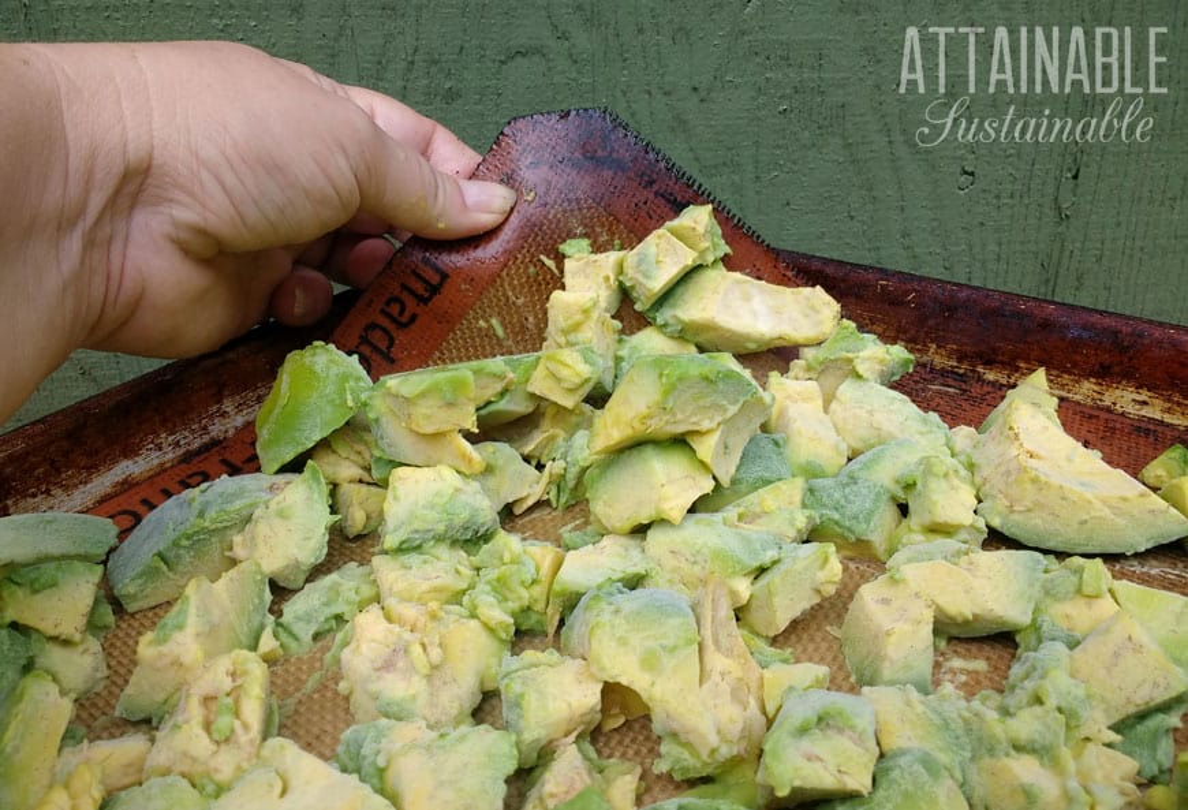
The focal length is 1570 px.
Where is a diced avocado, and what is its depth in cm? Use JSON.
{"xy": [187, 538], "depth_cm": 37.7}
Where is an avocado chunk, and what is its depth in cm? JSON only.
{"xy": [743, 312], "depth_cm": 42.6}
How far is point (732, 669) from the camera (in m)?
0.334
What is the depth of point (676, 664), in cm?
33.1
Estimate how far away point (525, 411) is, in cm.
40.7
